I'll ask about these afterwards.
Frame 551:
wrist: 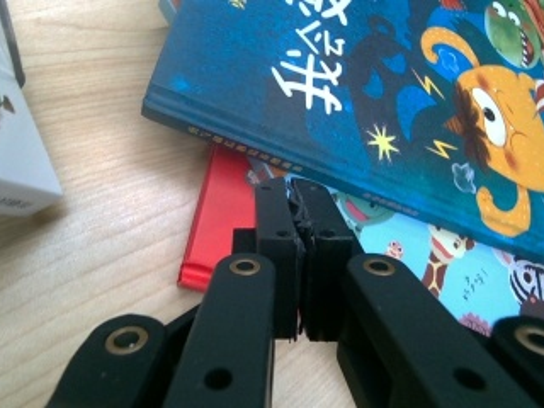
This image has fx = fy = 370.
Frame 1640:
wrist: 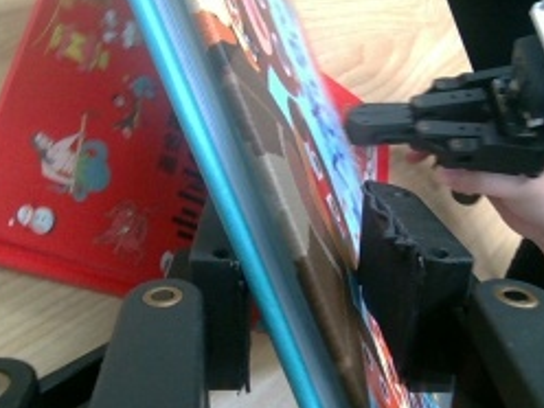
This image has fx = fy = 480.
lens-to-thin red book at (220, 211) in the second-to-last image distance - 144 millimeters
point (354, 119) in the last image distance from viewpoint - 312 millimeters
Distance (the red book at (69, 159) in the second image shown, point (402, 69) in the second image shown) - 319 millimeters
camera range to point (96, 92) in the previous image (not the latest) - 150 millimeters
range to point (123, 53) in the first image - 161 millimeters
